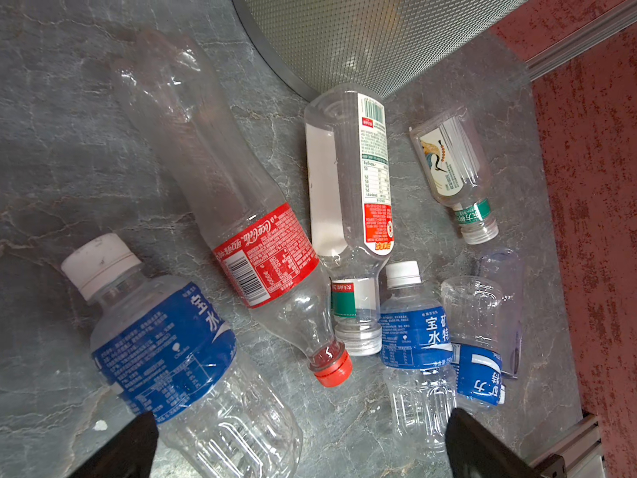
The Euclidean distance from the gripper fingertips to the blue-labelled bottle at (167, 344) is 8.0cm.
